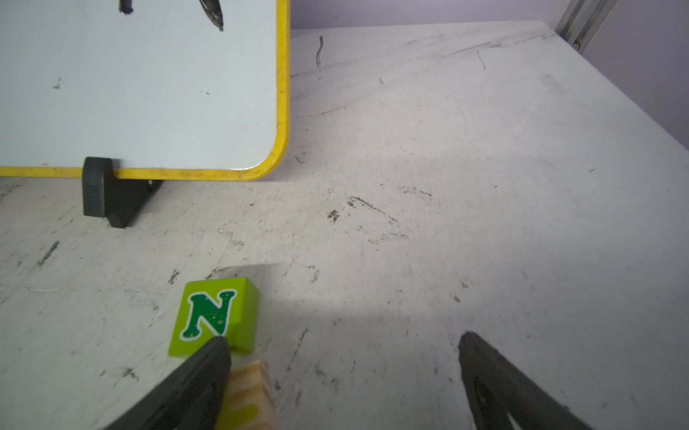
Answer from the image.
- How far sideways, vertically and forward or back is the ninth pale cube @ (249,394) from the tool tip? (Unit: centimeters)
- 3.5cm left, 1.1cm down, 1.1cm back
